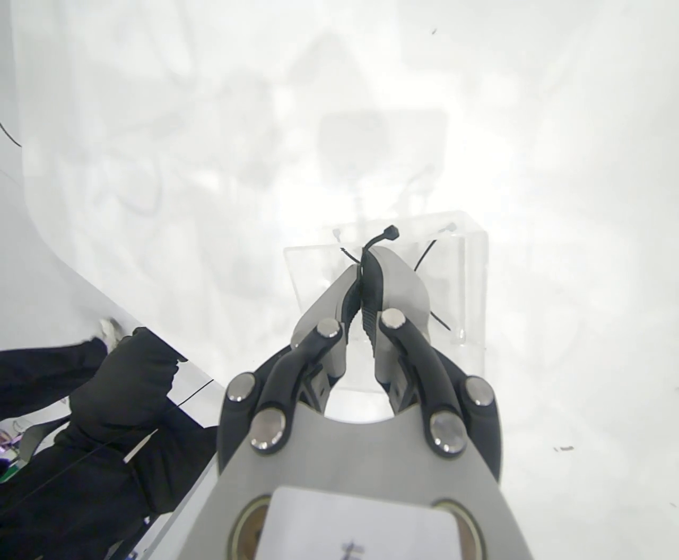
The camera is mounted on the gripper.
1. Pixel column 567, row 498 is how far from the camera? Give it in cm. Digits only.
18
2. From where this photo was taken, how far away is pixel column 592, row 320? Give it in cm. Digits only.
13
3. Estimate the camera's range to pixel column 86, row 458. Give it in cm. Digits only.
56
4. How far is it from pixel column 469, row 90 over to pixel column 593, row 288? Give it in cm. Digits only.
12
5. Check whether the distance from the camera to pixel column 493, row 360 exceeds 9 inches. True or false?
false
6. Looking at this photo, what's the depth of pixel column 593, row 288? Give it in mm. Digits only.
124
